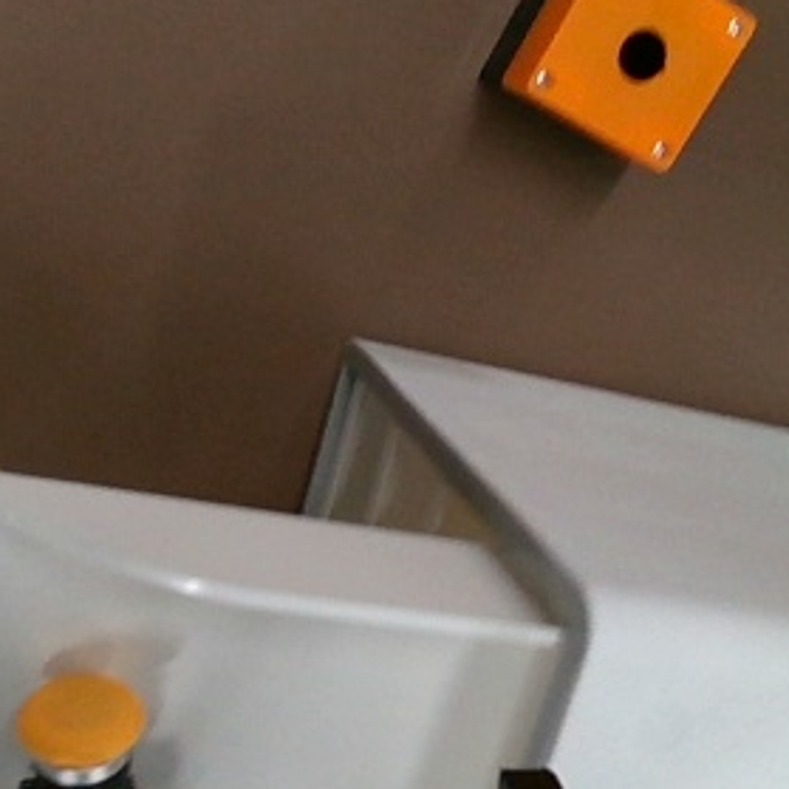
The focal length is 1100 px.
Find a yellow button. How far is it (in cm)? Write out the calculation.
Location: (83, 722)
Opposite edges: (18, 722), (145, 722)
Span in the image = 145 - 18 = 127 px
True span ≈ 3.8 cm
Distance = focal length · true span / span in the image = 1100 · 3.8 / 127 = 32.9 cm
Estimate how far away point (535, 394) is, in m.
0.529
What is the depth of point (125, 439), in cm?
55.3
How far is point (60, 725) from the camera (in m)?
0.323
